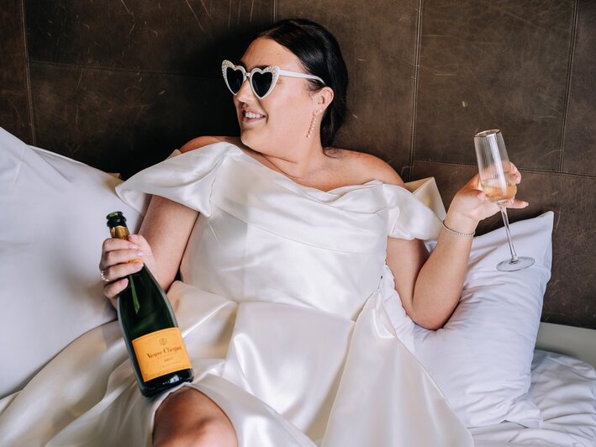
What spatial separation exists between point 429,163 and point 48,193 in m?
1.14

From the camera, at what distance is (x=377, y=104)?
6.41 ft

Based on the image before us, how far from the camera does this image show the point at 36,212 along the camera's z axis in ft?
5.17

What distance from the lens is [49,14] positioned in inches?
84.4

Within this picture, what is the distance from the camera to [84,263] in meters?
1.59

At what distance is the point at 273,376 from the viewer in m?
1.41

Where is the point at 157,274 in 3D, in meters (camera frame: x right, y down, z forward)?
(-0.37, 0.14, 1.62)

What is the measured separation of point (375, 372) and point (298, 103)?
2.51 feet

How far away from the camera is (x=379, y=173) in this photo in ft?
5.99

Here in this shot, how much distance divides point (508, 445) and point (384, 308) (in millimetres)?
457

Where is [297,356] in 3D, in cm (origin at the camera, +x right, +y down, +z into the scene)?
(0, 32, 144)

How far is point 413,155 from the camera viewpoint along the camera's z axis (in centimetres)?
196

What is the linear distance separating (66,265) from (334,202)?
0.72m

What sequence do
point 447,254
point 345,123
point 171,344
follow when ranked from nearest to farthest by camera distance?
point 171,344 → point 447,254 → point 345,123

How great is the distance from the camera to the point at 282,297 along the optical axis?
5.13 feet

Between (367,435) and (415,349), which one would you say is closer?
(367,435)

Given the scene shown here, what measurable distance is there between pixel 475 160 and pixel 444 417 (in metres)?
0.83

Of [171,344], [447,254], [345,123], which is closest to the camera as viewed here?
[171,344]

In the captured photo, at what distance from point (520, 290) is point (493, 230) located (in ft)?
0.74

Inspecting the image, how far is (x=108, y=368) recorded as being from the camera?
1392 millimetres

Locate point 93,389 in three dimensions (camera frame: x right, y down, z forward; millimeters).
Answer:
(-459, 373, 1365)

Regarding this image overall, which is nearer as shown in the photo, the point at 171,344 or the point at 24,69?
the point at 171,344

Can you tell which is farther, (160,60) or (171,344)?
(160,60)
